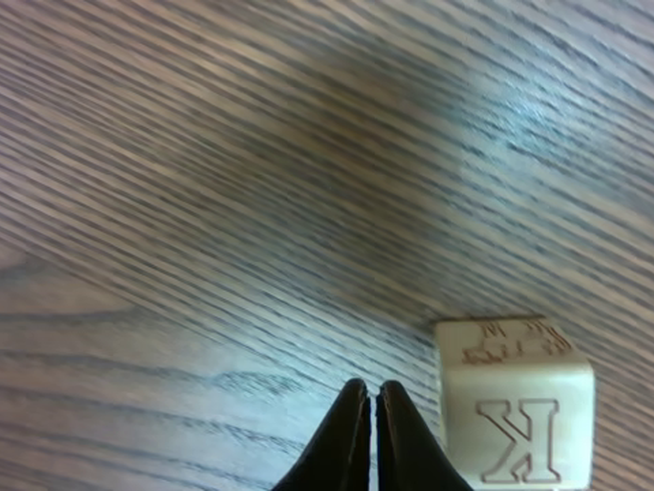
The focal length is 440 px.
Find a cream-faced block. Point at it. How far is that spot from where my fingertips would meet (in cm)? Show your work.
Where the fingertips would meet: at (369, 406), depth ≈ 9.5 cm
Cream-faced block: at (518, 379), depth ≈ 9.1 cm
Forward = object depth − fingertip depth = 9.1 − 9.5 = -0.4 cm
Right of the fingertips ≈ 3.1 cm
Down from the fingertips ≈ -0.7 cm
Distance = √(forward² + right² + down²) = √((-0.4)² + 3.1² + (-0.7)²) = 3.2 cm
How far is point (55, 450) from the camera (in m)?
0.138
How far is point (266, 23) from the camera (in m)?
0.108
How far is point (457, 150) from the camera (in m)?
0.110
